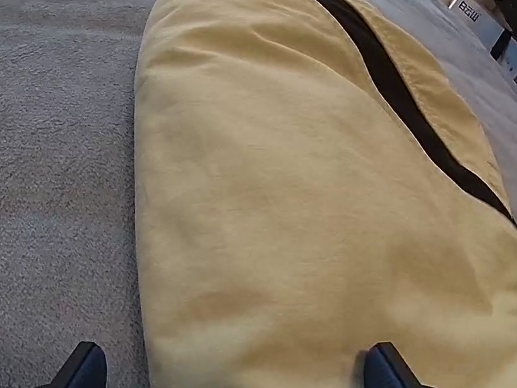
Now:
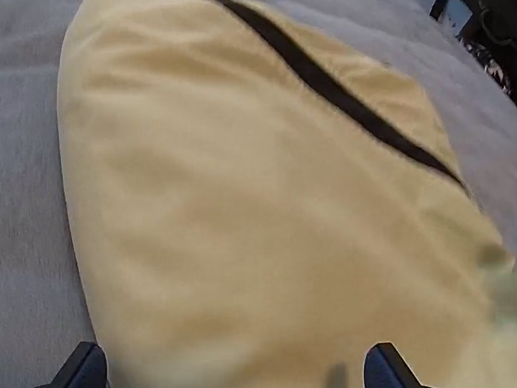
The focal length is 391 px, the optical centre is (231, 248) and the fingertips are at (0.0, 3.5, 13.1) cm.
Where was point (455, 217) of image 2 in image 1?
[500, 248]
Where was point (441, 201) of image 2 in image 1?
[489, 231]
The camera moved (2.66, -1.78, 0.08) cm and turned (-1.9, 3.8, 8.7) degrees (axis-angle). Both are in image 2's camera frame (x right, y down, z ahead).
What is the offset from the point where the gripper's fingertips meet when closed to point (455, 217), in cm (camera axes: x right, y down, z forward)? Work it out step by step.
Match in image 1: (500, 248)
Lens distortion: too large to triangulate
Estimated depth ≈ 21.0 cm
Right of the camera ≈ 13.7 cm
Down from the camera ≈ -1.9 cm
Offset = (right, down, depth) − fingertips = (13.7, -1.9, 21.0) − (0.0, 3.5, 13.1) = (13.7, -5.4, 7.9) cm
Between the fingers? no
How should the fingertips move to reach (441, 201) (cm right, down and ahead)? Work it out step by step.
Match in image 1: (489, 231)
Lens distortion: too large to triangulate
Estimated depth ≈ 21.2 cm
Right of the camera ≈ 12.8 cm
Down from the camera ≈ -2.8 cm
Offset = (right, down, depth) − fingertips = (12.8, -2.8, 21.2) − (0.0, 3.5, 13.1) = (12.8, -6.3, 8.1) cm
Between the fingers? no
